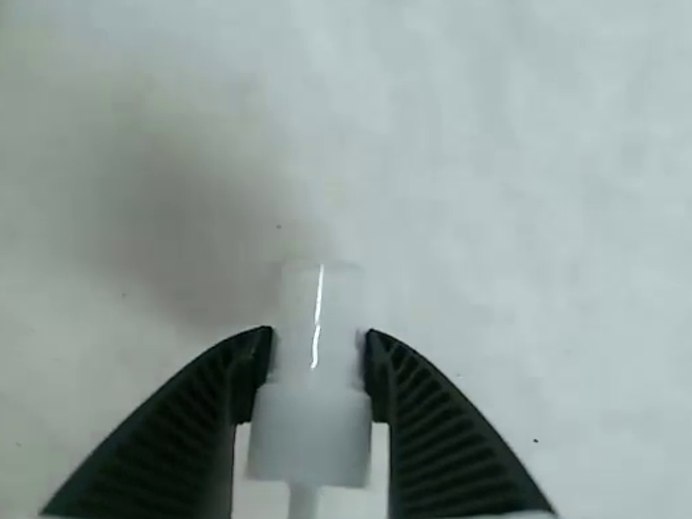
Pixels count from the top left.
The 3D distance between point (41, 317) and point (626, 86) comes to 5 inches.
Depth comparison of point (626, 86) and point (106, 313): the farther is point (106, 313).
Measured from the camera, point (356, 513) is 7 inches away.
The estimated depth of point (41, 317) from the camera is 6 inches.
Point (597, 394) lies at roughly 6 inches from the camera.
The actual distance between point (106, 313) and point (674, 300) is close to 5 inches.
